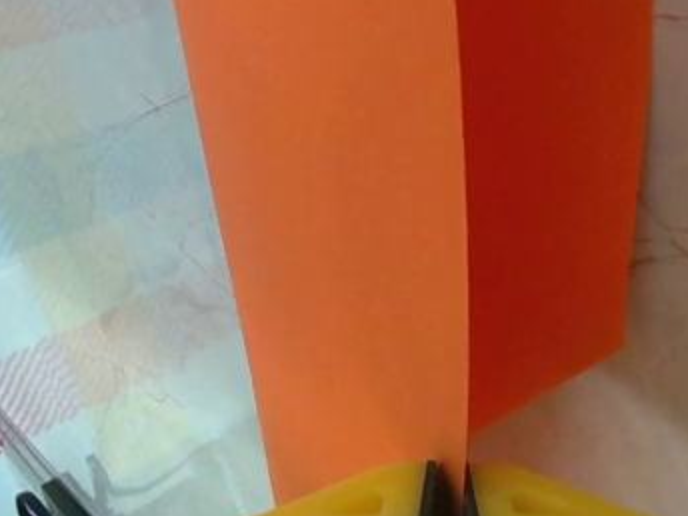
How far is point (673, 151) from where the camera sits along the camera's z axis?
0.266 ft

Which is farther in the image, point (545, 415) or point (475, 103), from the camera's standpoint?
point (545, 415)

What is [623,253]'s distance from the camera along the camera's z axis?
0.087 m

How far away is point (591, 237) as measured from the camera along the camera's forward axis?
0.083 meters

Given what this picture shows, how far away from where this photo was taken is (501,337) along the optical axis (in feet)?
0.272

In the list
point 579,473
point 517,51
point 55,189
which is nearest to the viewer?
point 517,51

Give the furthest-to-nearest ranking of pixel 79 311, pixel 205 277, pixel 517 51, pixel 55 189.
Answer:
pixel 79 311 → pixel 55 189 → pixel 205 277 → pixel 517 51

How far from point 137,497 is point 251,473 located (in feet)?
0.540

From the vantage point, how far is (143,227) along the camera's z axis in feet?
0.744

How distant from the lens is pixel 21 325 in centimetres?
44.4

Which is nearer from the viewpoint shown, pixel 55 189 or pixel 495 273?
pixel 495 273

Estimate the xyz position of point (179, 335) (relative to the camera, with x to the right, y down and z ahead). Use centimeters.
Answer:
(-4.8, 2.2, 23.9)

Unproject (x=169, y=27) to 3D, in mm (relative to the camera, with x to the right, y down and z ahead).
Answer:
(-36, -48, 165)

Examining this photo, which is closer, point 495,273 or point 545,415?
point 495,273

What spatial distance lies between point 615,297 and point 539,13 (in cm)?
3.7

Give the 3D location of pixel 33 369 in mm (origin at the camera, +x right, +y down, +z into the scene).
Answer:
(-174, 62, 469)

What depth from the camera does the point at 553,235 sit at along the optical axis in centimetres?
8.0

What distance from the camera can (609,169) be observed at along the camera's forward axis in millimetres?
81

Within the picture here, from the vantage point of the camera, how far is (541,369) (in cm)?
8.8

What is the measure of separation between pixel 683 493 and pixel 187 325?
0.158m

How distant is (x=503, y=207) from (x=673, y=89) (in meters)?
0.023

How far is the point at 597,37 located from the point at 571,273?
26 millimetres

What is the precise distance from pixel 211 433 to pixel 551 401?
15.7 centimetres
